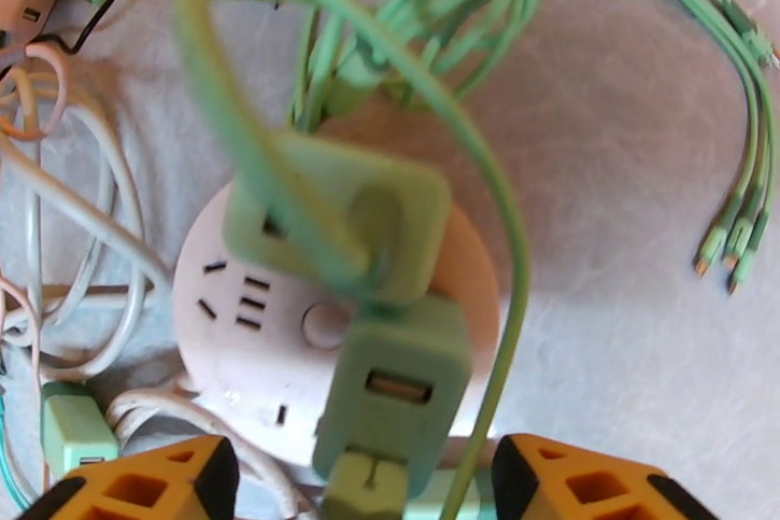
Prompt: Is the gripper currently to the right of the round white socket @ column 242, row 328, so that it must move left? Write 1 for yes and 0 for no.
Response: 1

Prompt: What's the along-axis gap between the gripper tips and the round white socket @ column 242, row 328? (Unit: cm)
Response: Around 4 centimetres to go.

